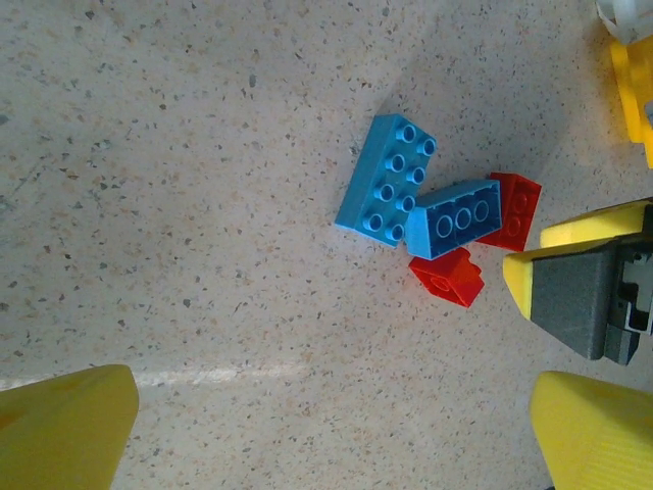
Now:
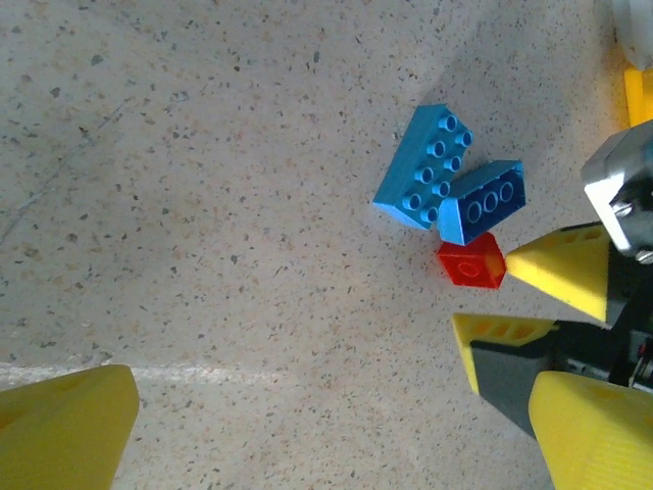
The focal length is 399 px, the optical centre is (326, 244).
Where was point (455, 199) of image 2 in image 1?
[424, 209]
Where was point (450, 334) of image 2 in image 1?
[437, 344]
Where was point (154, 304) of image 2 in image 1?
[105, 360]
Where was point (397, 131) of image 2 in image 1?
[354, 145]
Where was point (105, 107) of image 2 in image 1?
[19, 169]
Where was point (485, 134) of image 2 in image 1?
[455, 134]
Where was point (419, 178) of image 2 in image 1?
[379, 196]
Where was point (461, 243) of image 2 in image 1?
[429, 258]
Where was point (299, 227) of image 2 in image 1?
[254, 260]
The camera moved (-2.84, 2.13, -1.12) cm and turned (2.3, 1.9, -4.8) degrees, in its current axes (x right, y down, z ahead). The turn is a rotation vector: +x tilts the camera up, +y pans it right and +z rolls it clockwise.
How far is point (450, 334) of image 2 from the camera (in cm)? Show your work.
In image 1: (437, 344)
Lens distortion: small
Corrected for the turn = (437, 344) rotated by (-2.3, -1.9, 4.8) degrees = (415, 369)
Shift in x = 415 − 450 = -35 px
Pixels from centre = 415 − 326 = 89 px
Depth = (focal length × move right − pixels from centre × move ahead) ÷ shift = (399 × (-2.84) − 89 × (-1.12)) ÷ (-35) = (-1133.16 − (-99.68)) ÷ (-35) = -1033.48 ÷ (-35) = 29.5 cm
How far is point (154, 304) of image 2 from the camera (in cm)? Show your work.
In image 1: (105, 360)
Lens distortion: small
Corrected for the turn = (105, 360) rotated by (-2.3, -1.9, 4.8) degrees = (75, 360)
Shift in x = 75 − 154 = -79 px
Pixels from centre = 75 − 326 = -251 px
Depth = (focal length × move right − pixels from centre × move ahead) ÷ shift = (399 × (-2.84) − (-251) × (-1.12)) ÷ (-79) = (-1133.16 − 281.12) ÷ (-79) = -1414.28 ÷ (-79) = 17.9 cm
